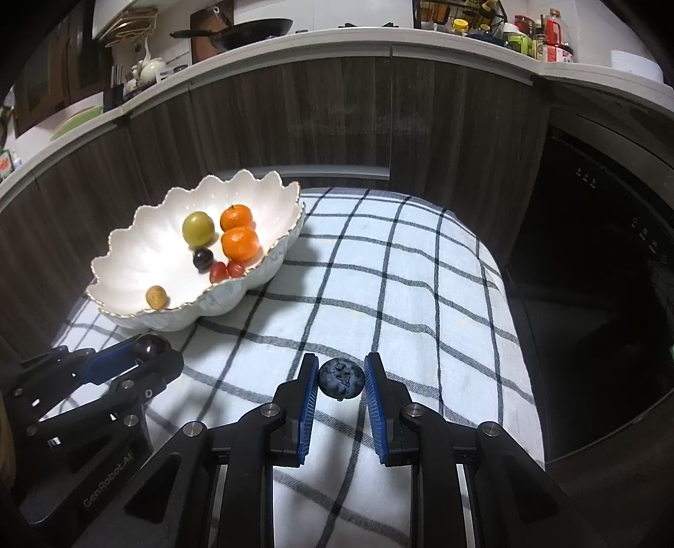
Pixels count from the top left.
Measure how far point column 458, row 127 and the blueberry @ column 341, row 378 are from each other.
About 0.655 metres.
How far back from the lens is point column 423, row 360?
About 0.189 metres.
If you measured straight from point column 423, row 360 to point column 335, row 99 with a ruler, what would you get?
About 0.628 metres.
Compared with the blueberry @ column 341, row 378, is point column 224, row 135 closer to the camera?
No.
